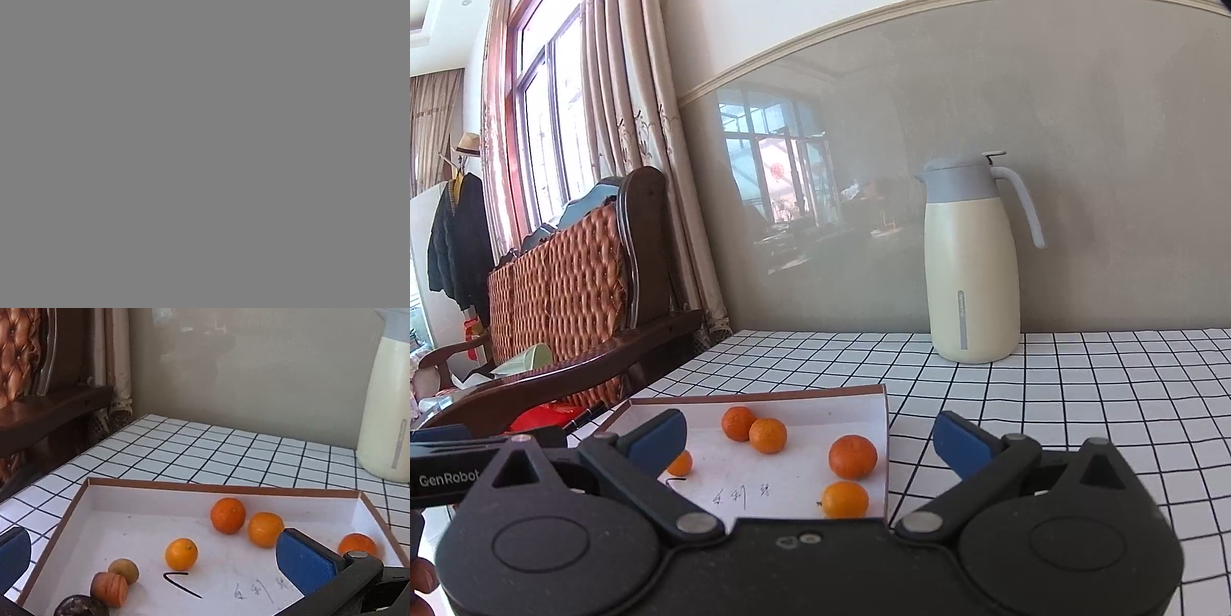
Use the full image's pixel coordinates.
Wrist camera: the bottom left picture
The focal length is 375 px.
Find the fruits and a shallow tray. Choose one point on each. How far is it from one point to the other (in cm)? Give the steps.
Fruits: pixel (181, 554), depth ≈ 34.1 cm
Shallow tray: pixel (368, 503), depth ≈ 37.5 cm
Gap across the image ≈ 22.2 cm
Depth gap = 37.5 - 34.1 = 3.4 cm
Total distance = √(gap across the image² + depth gap²) = √(22.2² + 3.4²) = 22.5 cm
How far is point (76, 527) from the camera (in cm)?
38.3
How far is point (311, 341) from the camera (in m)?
0.63
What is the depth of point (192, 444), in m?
0.65
